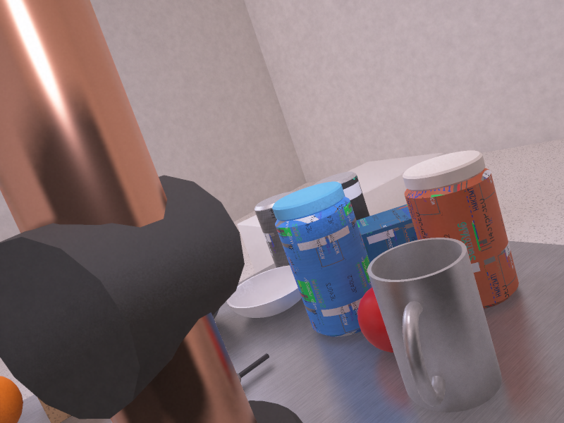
**Which is the more faraway one, the bowl at pixel (266, 292) or the mug at pixel (440, 323)?**
The bowl

**How far into the scene is the jar at pixel (325, 255), counting from the camera?**
44.1 cm

**Estimate the distance between the camera and the surface at (235, 328).**
57.8 cm

